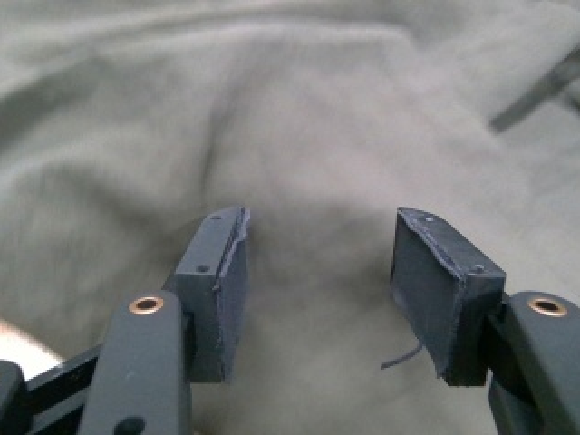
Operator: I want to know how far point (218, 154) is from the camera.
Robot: Looks like 155 millimeters.
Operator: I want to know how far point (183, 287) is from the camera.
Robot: Looks like 79 millimeters.
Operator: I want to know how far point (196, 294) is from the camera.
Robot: Looks like 78 millimeters.
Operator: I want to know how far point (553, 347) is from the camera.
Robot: Looks like 60 millimeters.
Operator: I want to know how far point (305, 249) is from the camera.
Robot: Looks like 139 millimeters.
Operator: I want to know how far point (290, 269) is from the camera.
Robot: Looks like 138 millimeters.
